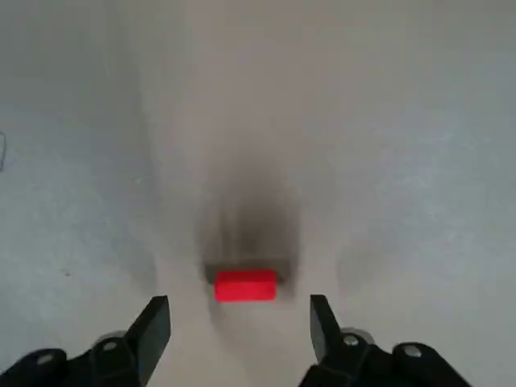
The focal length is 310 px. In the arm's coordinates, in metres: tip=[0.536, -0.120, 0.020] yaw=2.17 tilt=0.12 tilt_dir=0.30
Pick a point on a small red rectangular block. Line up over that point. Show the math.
Small red rectangular block: at (244, 285)
Spot straight below the gripper: (243, 297)
Offset right in the picture: about 0.001 m
Offset up in the picture: about 0.007 m
Picture right, in the arm's axes = (cos(yaw), sin(yaw)) = (cos(2.17), sin(2.17)) = (-0.564, 0.826)
Picture up, in the arm's axes = (-sin(yaw), cos(yaw)) = (-0.826, -0.564)
Move = offset right * picture right + offset up * picture up = 0.001 * (-0.564, 0.826) + 0.007 * (-0.826, -0.564) = (-0.006, -0.003) m
New position = tip + move = (0.536, -0.120) + (-0.006, -0.003) = (0.530, -0.123) m
Distance to move = sqrt((-0.006)^2 + (-0.003)^2) = 0.007 m
Lined up before the move (within 0.02 m)? 0.007 < 0.02, so yes
